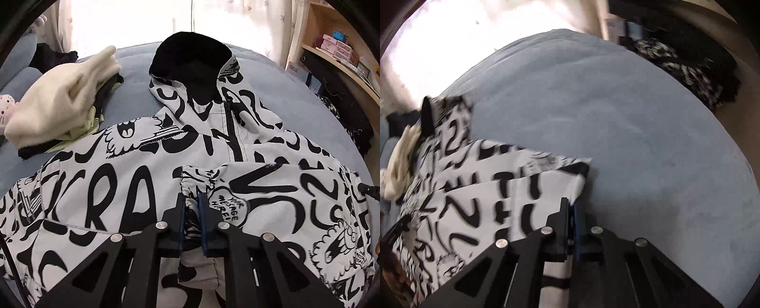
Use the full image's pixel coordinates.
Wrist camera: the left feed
Seen from the camera, the white jacket @ (119, 189) lies at a depth of 16 cm.
Comparing how far pixel (185, 105) and the blue bed @ (133, 62) are from the camera, the nearer is pixel (185, 105).
Between pixel (70, 143) and pixel (127, 80), the more distant from the lens is pixel (127, 80).
The extra depth of pixel (193, 110) over pixel (296, 201) is 10 cm.
Between the white jacket @ (119, 189) and pixel (296, 201), the distance is 23 cm.
Measured from the camera, pixel (270, 91) is 36 cm away.
